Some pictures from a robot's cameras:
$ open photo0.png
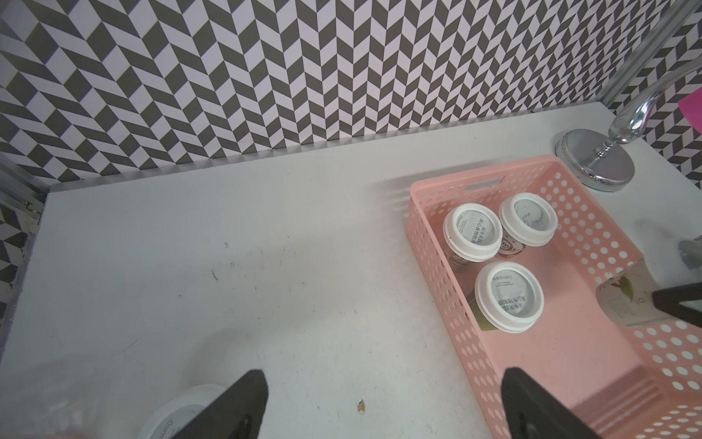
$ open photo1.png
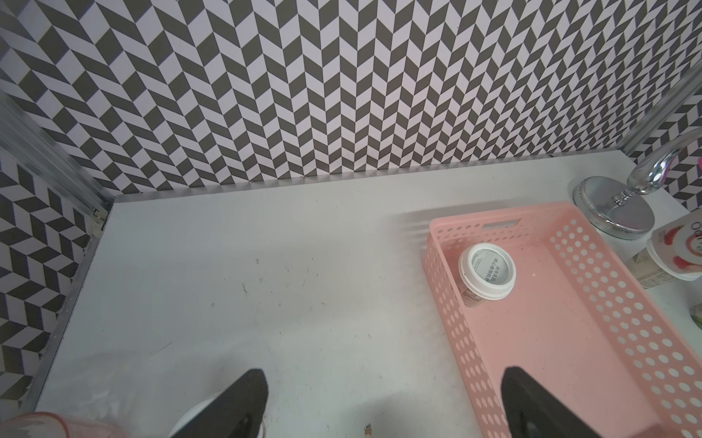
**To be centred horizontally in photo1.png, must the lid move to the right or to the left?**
Left.

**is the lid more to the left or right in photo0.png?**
Right.

